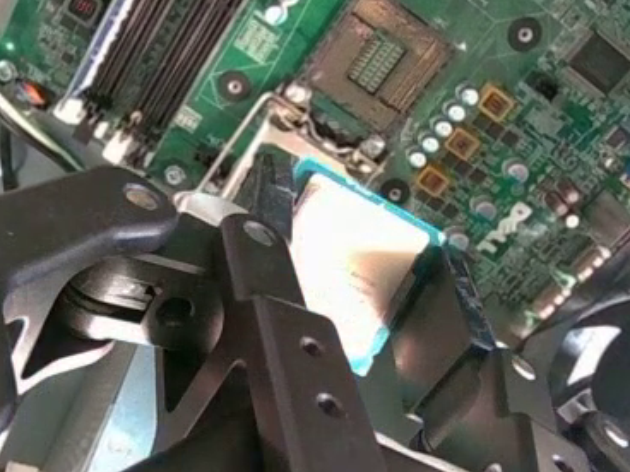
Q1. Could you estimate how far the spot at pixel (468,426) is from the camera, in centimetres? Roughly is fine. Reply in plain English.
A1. Relative to the camera, the spot at pixel (468,426) sits at a depth of 12 centimetres.

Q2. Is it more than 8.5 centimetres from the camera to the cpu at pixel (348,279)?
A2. yes

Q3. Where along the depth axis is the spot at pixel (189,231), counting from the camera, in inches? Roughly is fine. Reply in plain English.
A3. The spot at pixel (189,231) appears at a camera distance of 5 inches.

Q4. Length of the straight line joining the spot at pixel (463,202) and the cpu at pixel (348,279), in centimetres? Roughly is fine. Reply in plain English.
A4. Measured point to point, the spot at pixel (463,202) and the cpu at pixel (348,279) are 14 centimetres apart.

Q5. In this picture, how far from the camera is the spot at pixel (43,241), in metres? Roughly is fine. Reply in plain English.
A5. The spot at pixel (43,241) is at a depth of 0.09 metres.

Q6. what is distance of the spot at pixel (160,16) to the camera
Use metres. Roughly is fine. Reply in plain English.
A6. In camera coordinates, the spot at pixel (160,16) has a depth of 0.24 metres.

